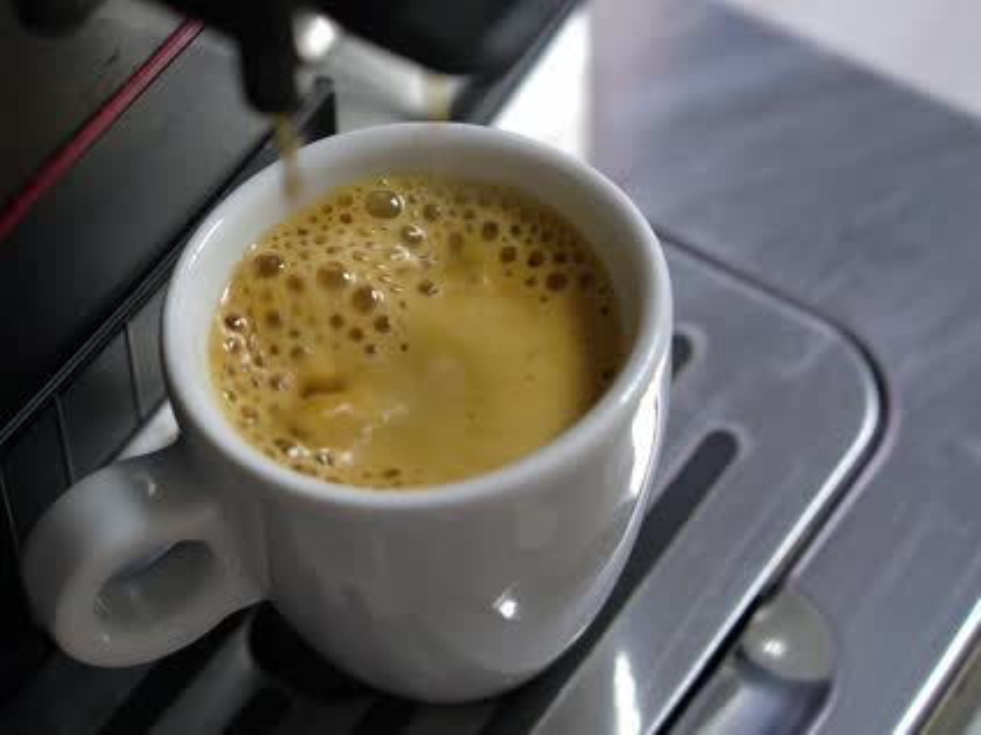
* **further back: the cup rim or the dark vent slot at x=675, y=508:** The dark vent slot
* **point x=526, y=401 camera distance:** 13 inches
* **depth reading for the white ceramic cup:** 13 inches
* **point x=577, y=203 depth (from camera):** 14 inches
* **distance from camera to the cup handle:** 14 inches
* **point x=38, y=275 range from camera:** 13 inches
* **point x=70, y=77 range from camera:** 12 inches
